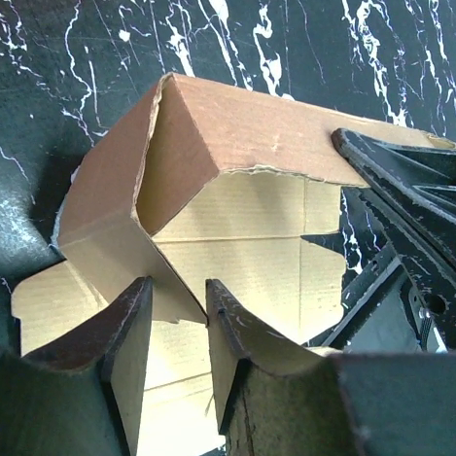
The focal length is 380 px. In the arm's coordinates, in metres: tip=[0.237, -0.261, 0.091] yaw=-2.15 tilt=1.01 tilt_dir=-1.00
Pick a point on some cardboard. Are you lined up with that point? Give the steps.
Cardboard: pixel (184, 156)
Where the gripper would land if lowered vertically: (177, 285)
Error right in the picture ≈ -0.001 m
Error up in the picture ≈ 0.049 m
Picture right, in the arm's axes = (cos(yaw), sin(yaw)) = (cos(-2.15), sin(-2.15)) = (-0.547, -0.837)
Picture up, in the arm's axes = (-sin(yaw), cos(yaw)) = (0.837, -0.547)
Move = error right · picture right + error up · picture up = -0.001 · (-0.547, -0.837) + 0.049 · (0.837, -0.547) = (0.042, -0.026) m
Target = tip + move = (0.237, -0.261) + (0.042, -0.026) = (0.279, -0.287) m
Length of the move = √(0.042² + (-0.026)²) = 0.049 m
Lined up (within 0.02 m)? 0.049 ≥ 0.02, so no
